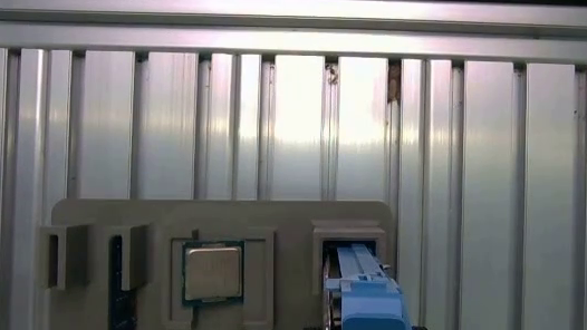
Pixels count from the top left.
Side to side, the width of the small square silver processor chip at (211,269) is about 3 cm.
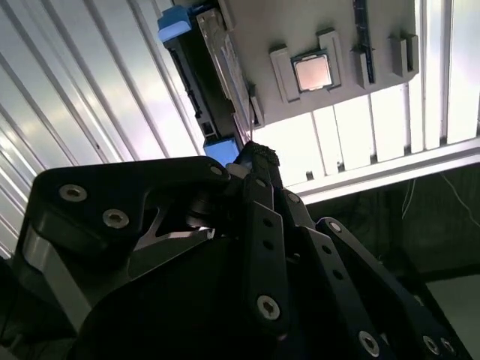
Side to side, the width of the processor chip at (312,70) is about 3 cm.
